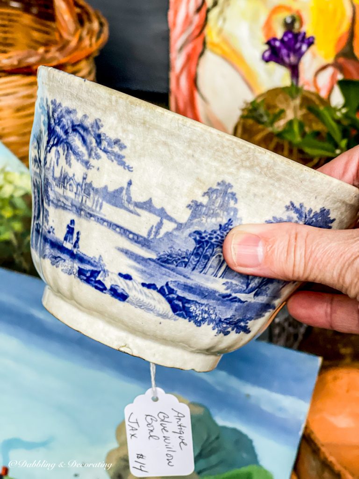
Q1. Looking at this photo, what's the depth of the white string on tag @ <154, 381>? Round it.
A1. 30 centimetres

